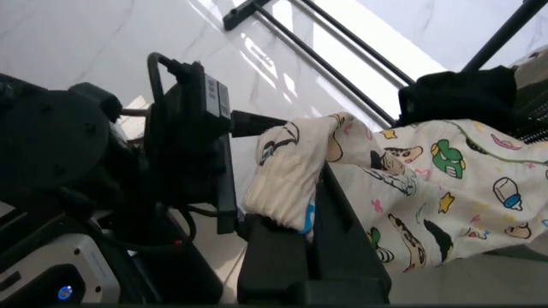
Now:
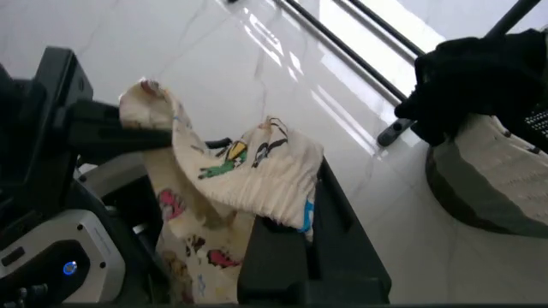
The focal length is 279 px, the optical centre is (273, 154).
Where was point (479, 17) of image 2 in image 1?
[462, 46]
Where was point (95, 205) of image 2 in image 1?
[92, 229]
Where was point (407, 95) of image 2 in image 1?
[395, 120]
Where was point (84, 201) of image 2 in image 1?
[81, 225]
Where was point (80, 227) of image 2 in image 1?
[77, 251]
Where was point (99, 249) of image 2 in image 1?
[95, 273]
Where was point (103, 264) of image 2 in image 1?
[98, 288]
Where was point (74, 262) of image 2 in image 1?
[69, 286]
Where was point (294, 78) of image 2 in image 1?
[288, 100]
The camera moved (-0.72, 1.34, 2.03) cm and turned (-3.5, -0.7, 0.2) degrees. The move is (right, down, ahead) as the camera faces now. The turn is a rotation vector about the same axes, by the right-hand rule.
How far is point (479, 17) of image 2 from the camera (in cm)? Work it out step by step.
Same point in image 1: (462, 46)
Lens distortion: small
Without the rotation = (462, 46) rotated by (3.5, 0.7, -0.2) degrees = (472, 24)
Shift in x = 472 − 479 = -7 px, too small to triangulate
Depth ≈ 85.9 cm
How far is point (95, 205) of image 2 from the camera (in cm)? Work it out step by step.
Same point in image 1: (92, 229)
Lens distortion: small
Without the rotation = (92, 229) rotated by (3.5, 0.7, -0.2) degrees = (100, 211)
Shift in y = 211 − 205 = 6 px, too small to triangulate
Depth ≈ 37.5 cm
